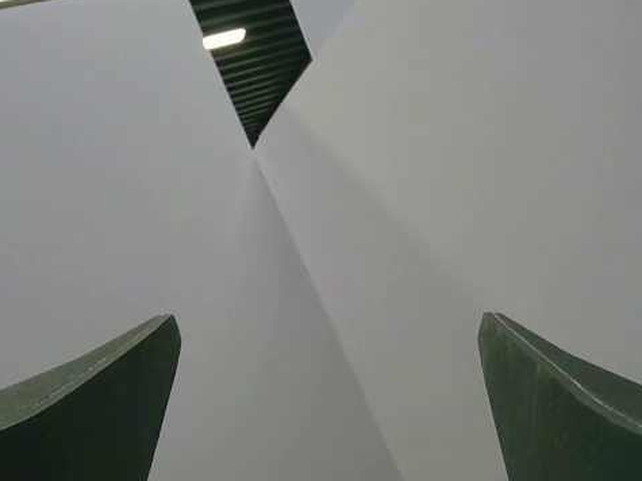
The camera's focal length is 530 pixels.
The range from the camera to the point at (430, 310) is 554 mm.
From where the picture was taken, the point at (443, 77) is about 415 mm away.
A string stretched from the point at (284, 27) to the point at (443, 77) would measure 2464 mm.
Of the two, the point at (184, 456) and the point at (542, 152), the farther is the point at (184, 456).
The direct distance between the point at (430, 310) and the point at (184, 456) works out to 383 mm.
Between the point at (575, 431) and the point at (284, 27), the one lying at greater depth is the point at (284, 27).
